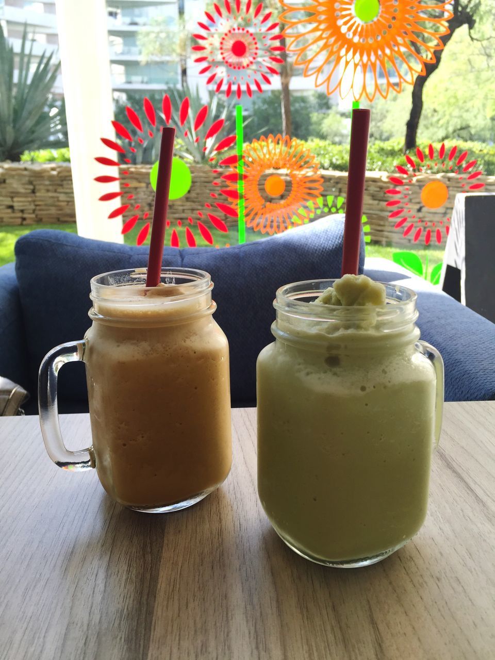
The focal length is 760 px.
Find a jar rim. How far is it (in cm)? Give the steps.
Position in the image: (330, 312)
Opposite edges: (275, 300), (414, 304)
Size in the image = √((414 - 275)² + (304 - 300)²) = 139 px
Physical size ≈ 6.9 cm
Distance = focal length · physical size / size in the image = 760 · 6.9 / 139 = 37.7 cm
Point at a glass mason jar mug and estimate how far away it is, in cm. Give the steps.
Position in the image: (346, 424)
Opposite edges: (332, 280), (346, 565)
Size in the image = √((346 - 332)² + (565 - 280)²) = 285 px
Physical size ≈ 13.7 cm
Distance = focal length · physical size / size in the image = 760 · 13.7 / 285 = 36.5 cm
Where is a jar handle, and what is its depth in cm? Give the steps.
Position in the image: (52, 408)
Opposite edges: (54, 348), (64, 468)
Size in the image = √((64 - 54)² + (468 - 348)²) = 120 px
Physical size ≈ 6.8 cm
Distance = focal length · physical size / size in the image = 760 · 6.8 / 120 = 43.1 cm
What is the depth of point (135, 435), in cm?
40.5
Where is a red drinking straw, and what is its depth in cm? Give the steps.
Position in the image: (355, 190)
Opposite edges: (350, 273), (362, 110)
Size in the image = √((362 - 350)² + (273 - 110)²) = 163 px
Physical size ≈ 8.1 cm
Distance = focal length · physical size / size in the image = 760 · 8.1 / 163 = 37.8 cm
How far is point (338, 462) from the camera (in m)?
0.359
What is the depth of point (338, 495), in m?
0.363
